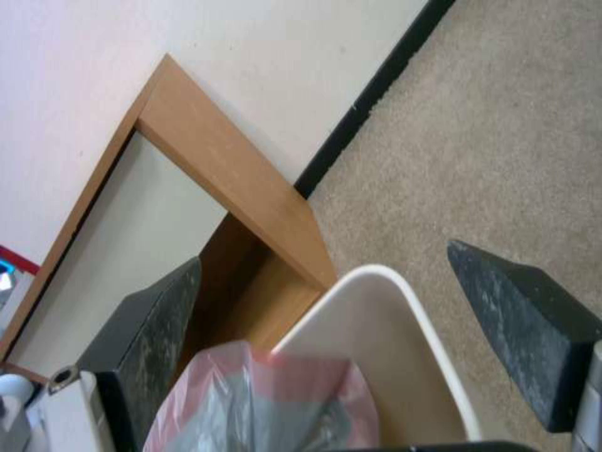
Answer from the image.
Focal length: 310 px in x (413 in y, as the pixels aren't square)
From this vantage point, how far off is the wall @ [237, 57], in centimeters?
68 centimeters
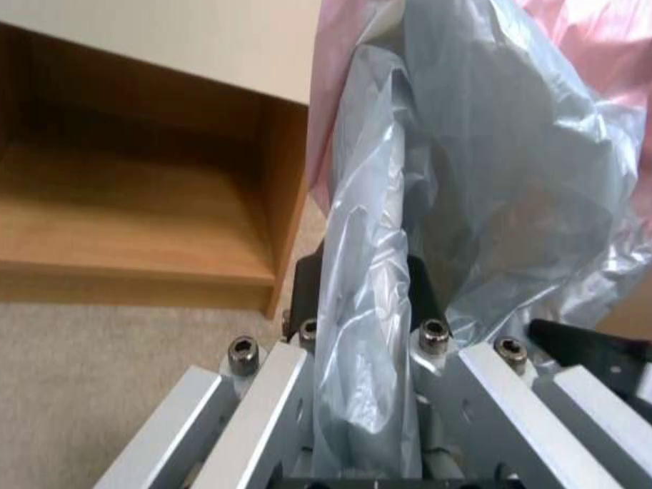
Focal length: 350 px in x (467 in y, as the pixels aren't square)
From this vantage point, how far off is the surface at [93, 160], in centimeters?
52 centimeters
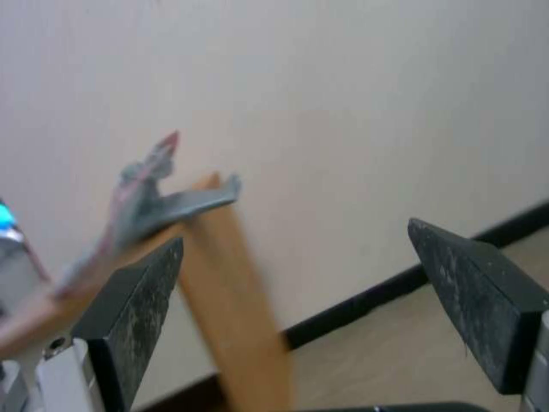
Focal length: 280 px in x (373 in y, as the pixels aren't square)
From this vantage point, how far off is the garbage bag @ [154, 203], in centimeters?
43 centimeters
